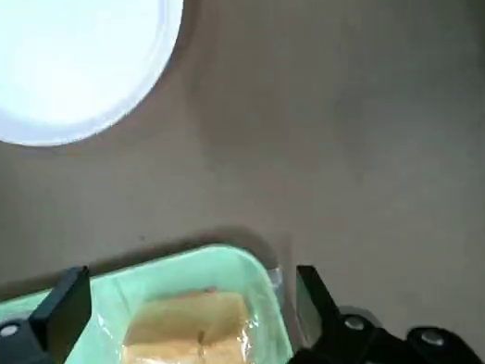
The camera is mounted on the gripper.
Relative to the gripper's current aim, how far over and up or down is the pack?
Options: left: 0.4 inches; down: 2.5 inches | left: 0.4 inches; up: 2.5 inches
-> left: 0.4 inches; down: 2.5 inches
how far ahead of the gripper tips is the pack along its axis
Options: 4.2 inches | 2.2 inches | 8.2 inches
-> 2.2 inches
